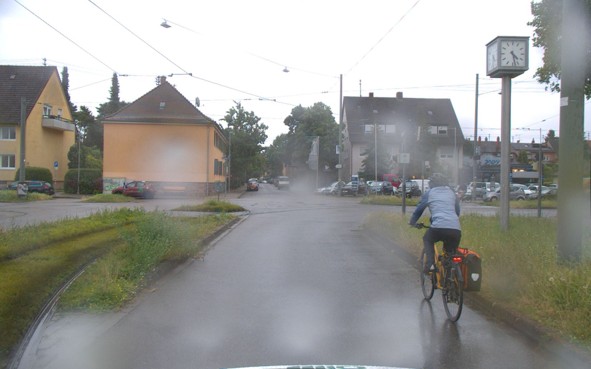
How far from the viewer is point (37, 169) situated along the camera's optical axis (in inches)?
1882

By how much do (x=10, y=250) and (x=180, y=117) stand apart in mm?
39622

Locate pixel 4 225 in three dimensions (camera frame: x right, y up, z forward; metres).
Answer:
(-6.65, -0.95, 11.17)

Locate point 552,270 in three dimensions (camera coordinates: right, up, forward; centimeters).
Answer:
(317, -106, 623)

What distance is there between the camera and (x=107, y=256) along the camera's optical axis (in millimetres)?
8890

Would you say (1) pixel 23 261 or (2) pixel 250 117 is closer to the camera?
(1) pixel 23 261

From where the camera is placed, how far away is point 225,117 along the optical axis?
72800 millimetres

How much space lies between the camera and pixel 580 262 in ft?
22.0

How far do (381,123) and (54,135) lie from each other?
41.6m

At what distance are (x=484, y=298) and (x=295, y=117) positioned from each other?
67300 mm

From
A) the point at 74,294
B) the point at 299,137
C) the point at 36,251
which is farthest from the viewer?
the point at 299,137

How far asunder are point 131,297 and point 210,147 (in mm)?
42477

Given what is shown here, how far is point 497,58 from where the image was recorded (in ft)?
40.4

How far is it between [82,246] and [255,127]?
65848 mm

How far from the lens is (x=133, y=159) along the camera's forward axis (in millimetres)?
47343

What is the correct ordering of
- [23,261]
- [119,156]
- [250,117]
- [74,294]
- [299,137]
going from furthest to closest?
[250,117] > [299,137] > [119,156] > [23,261] > [74,294]

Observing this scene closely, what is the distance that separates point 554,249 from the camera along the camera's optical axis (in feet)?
22.3

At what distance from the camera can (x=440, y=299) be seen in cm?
556

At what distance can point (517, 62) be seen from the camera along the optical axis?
12.1 m

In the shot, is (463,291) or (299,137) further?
(299,137)

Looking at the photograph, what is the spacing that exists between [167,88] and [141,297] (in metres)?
46.6

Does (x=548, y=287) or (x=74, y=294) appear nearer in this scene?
(x=548, y=287)

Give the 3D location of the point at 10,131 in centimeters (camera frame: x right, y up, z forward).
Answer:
(-2959, 491, 5067)
